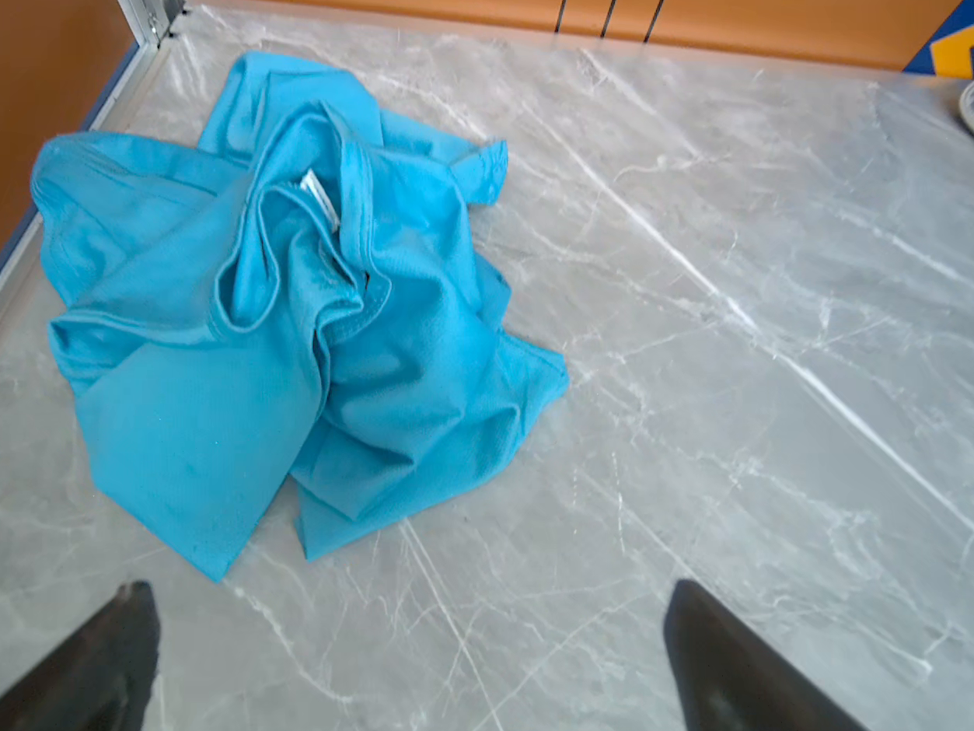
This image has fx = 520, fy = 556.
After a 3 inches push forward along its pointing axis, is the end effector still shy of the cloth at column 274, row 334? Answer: yes
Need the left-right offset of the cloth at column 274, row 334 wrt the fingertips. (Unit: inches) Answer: left by 2.3 inches
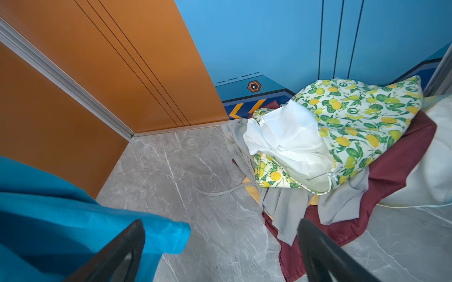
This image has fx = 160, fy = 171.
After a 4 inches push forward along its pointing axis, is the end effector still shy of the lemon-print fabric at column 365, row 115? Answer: yes
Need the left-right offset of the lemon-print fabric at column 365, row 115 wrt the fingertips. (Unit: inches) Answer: right by 12.6 inches
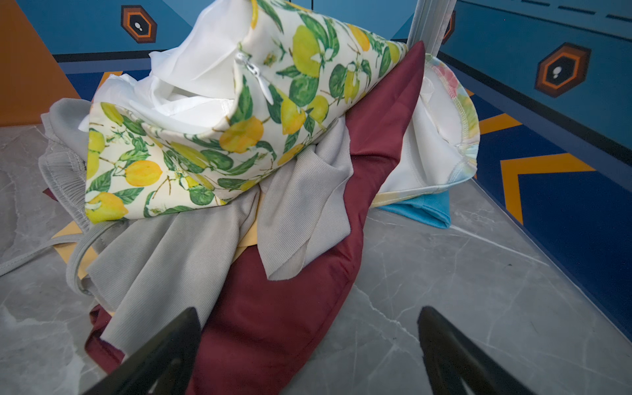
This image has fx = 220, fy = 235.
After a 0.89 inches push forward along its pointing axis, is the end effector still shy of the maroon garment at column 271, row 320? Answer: yes
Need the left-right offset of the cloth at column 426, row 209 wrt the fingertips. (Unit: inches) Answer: right by 4.6 inches
